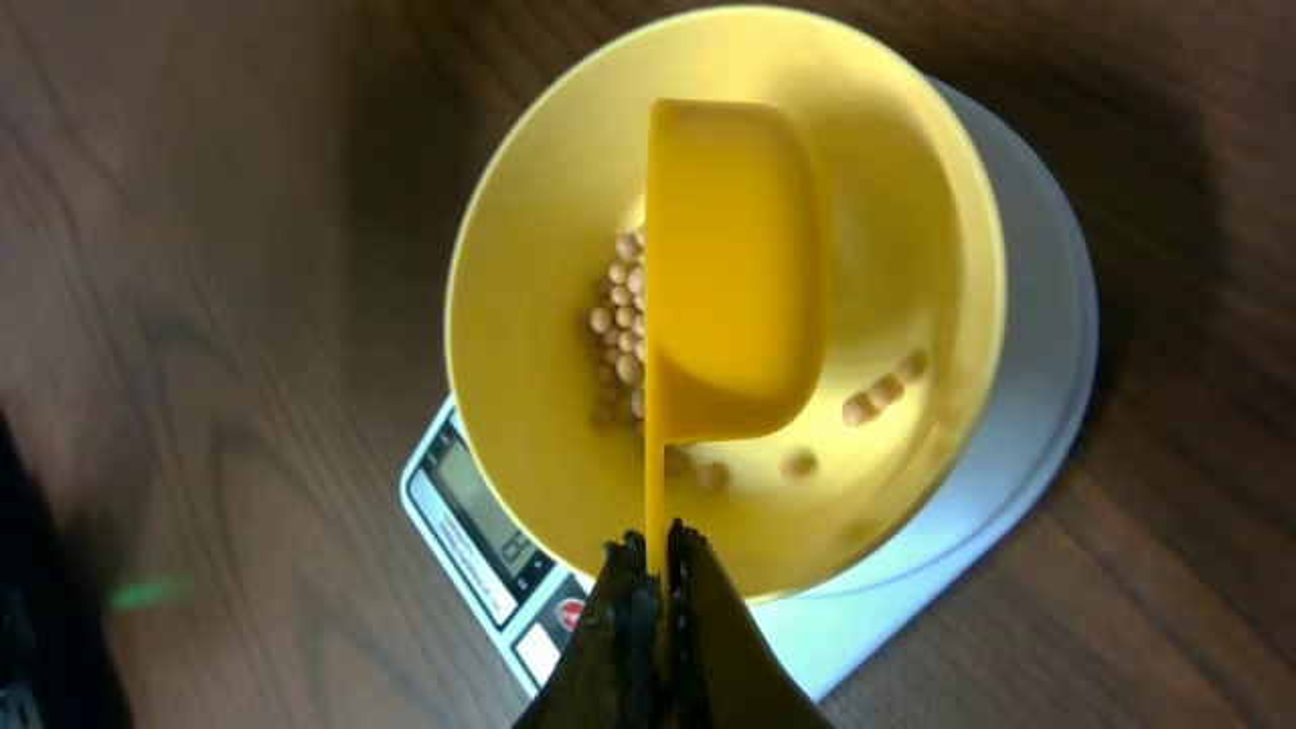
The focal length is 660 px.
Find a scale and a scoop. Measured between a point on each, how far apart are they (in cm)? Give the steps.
Scale: at (825, 626), depth ≈ 16.9 cm
Scoop: at (736, 250), depth ≈ 9.9 cm
Offset in the image plane ≈ 9.2 cm
Depth offset = 16.9 − 9.9 = 7.0 cm
Distance = √(offset in the image plane² + depth offset²) = √(9.2² + 7.0²) = 11.6 cm
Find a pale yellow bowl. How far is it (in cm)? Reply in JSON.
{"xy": [794, 529], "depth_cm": 14.0}
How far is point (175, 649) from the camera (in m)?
0.34
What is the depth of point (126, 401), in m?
0.38
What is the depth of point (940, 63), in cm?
19.2
